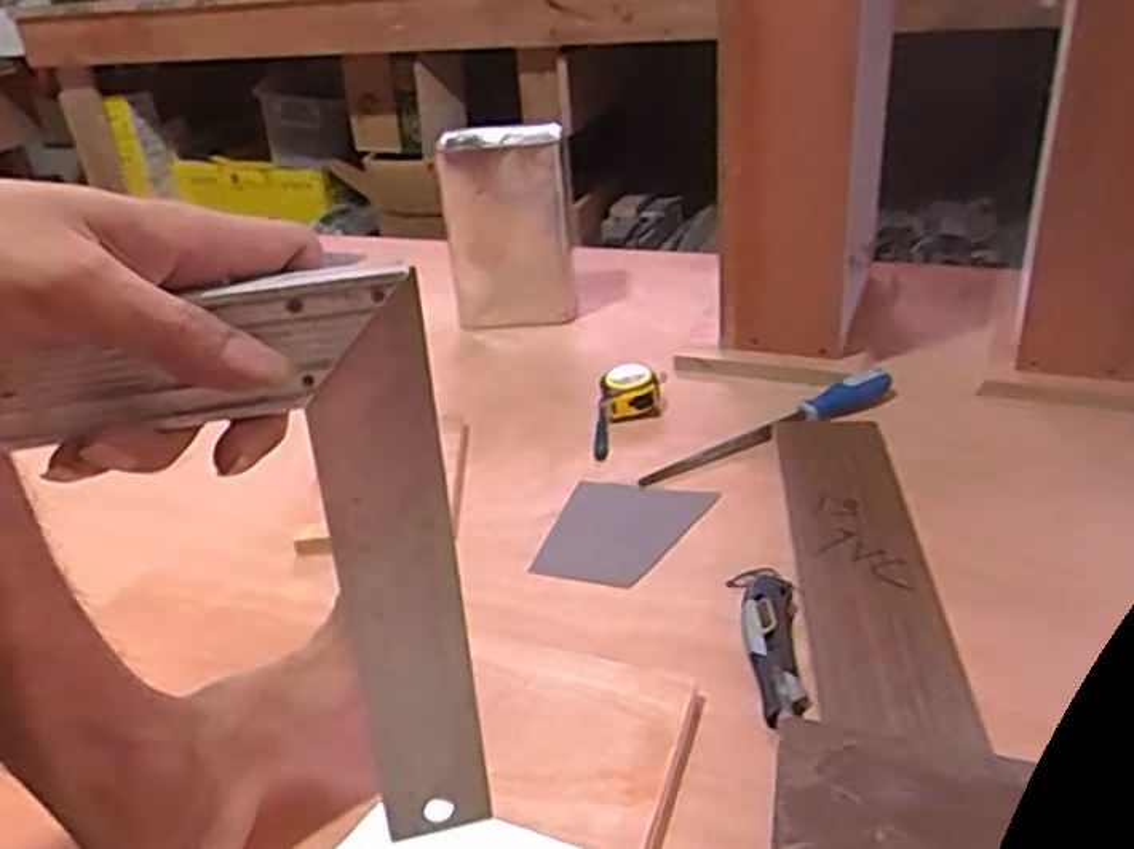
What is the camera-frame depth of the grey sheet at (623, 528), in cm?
84.6
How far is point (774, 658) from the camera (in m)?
0.692
